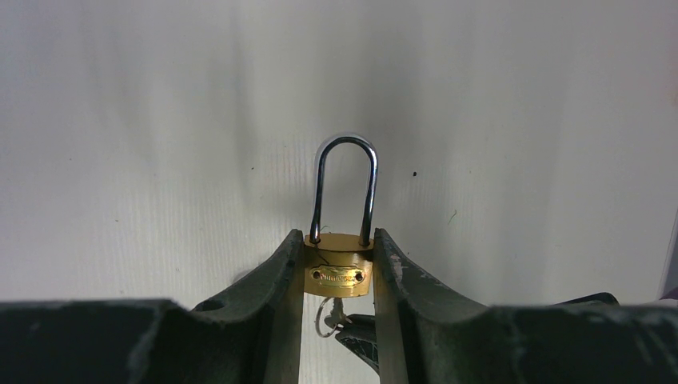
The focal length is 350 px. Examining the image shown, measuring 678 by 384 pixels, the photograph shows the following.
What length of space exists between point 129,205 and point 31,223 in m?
0.062

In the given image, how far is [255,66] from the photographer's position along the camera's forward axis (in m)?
0.264

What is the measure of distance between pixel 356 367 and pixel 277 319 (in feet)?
1.015

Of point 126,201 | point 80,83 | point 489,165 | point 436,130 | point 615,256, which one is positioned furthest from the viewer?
point 615,256

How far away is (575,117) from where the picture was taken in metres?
0.378

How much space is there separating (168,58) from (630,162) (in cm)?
51.5

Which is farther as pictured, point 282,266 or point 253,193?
point 253,193

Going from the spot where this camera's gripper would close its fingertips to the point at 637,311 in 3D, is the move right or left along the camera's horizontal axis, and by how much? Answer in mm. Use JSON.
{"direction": "right", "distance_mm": 31}

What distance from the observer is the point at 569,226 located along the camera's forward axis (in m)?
0.412

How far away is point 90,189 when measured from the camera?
246mm

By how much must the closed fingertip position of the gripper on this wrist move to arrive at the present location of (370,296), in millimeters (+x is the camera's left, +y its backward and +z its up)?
(-27, -189, -82)

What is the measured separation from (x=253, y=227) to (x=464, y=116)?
0.726 ft

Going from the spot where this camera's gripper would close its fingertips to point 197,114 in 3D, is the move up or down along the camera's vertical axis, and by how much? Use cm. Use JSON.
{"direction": "up", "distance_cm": 7.8}

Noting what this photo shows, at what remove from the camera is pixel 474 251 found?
14.64 inches

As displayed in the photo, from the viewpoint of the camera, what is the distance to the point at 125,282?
0.873 ft

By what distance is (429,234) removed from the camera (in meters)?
0.348

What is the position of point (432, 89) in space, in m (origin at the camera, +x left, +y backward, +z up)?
(-0.081, -0.316, 0.095)

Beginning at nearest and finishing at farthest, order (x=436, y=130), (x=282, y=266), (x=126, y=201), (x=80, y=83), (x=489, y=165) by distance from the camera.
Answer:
(x=282, y=266) → (x=80, y=83) → (x=126, y=201) → (x=436, y=130) → (x=489, y=165)

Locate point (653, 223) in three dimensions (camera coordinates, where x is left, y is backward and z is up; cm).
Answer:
(-41.8, -46.3, -4.1)

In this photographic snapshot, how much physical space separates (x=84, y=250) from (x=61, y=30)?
0.498 ft

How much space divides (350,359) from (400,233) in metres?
0.139

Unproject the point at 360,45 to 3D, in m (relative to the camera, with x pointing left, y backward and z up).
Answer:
(-0.013, -0.286, 0.123)

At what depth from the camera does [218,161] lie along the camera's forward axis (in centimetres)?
27.0

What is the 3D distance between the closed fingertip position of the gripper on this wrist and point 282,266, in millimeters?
49

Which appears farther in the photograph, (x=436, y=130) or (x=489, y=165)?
(x=489, y=165)

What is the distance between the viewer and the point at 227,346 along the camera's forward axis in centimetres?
4.9

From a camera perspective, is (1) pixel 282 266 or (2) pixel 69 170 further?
(2) pixel 69 170
